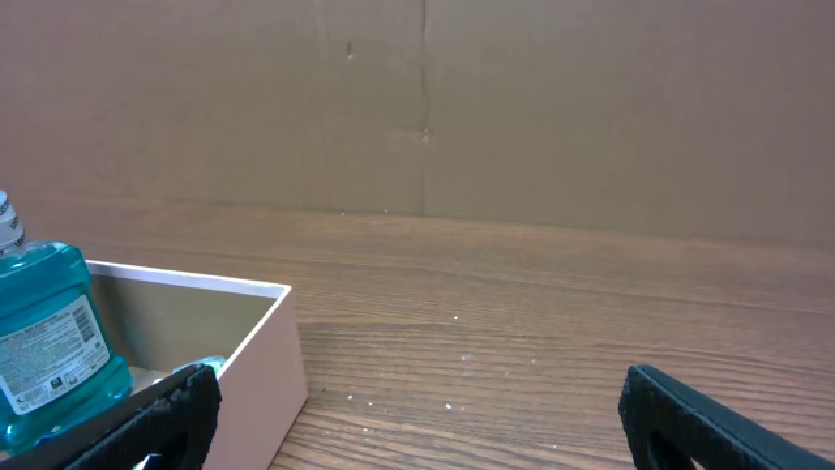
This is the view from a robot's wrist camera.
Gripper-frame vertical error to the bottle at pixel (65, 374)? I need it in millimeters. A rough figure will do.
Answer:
Down by 128 mm.
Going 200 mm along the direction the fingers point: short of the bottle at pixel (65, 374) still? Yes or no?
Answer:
No.
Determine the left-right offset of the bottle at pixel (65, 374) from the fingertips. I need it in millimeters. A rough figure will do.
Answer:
Left by 230 mm.
